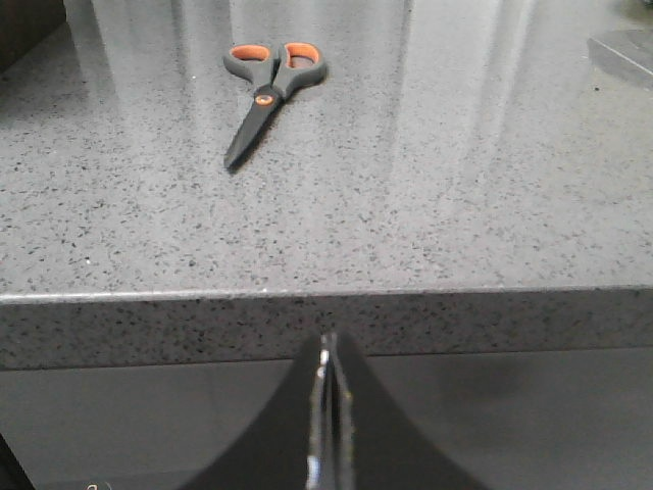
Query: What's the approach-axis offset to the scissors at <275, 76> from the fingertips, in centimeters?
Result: 28.6 cm.
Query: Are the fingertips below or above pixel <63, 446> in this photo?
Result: The fingertips appear above pixel <63, 446> in the photo.
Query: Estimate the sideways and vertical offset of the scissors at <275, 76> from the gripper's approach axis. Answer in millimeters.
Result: Go 36 mm left and 51 mm up.
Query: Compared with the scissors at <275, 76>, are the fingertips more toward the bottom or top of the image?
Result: The fingertips are closer to the bottom edge than the scissors at <275, 76>.
